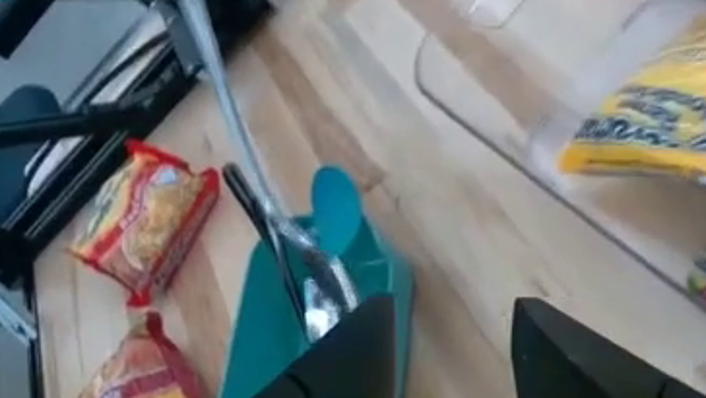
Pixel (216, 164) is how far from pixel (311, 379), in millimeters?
approximately 551 millimeters

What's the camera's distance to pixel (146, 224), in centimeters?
approximately 55.5 centimeters

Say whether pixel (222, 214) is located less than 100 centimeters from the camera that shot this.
yep

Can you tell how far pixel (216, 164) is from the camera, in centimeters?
approximately 60.6 centimeters

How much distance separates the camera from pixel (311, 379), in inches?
approximately 2.8 inches

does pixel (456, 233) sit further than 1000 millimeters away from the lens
nope

